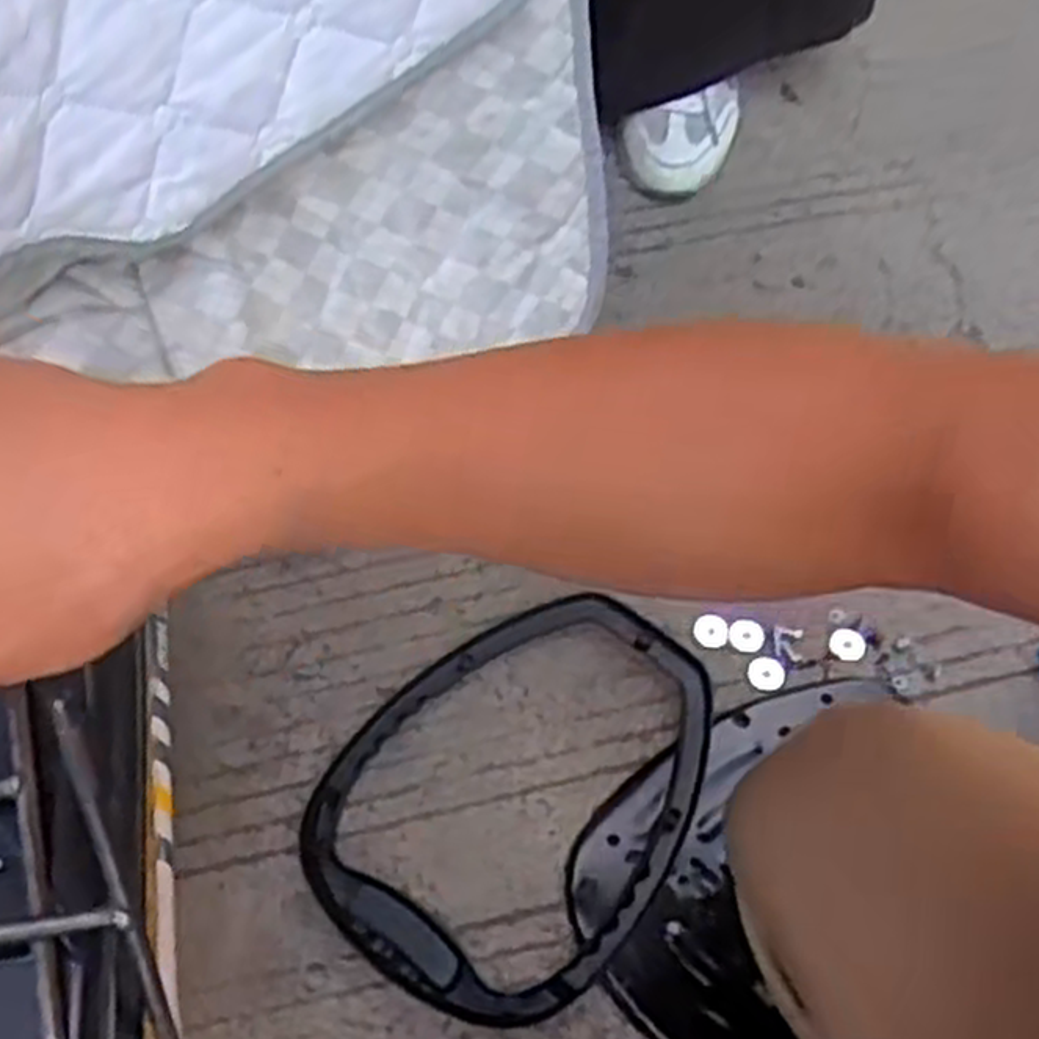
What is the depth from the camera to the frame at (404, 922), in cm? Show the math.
Edges: (645, 617), (385, 977)
True size parallel to the image plane ~ 30.6 cm
Size in the image = sqrt((645 - 385)**2 + (977 - 617)**2) = 444 px
Focal length ~ 1200 px
Distance from the camera = focal length * true size / size in the image = 1200 * 30.6 / 444 = 82.7 cm
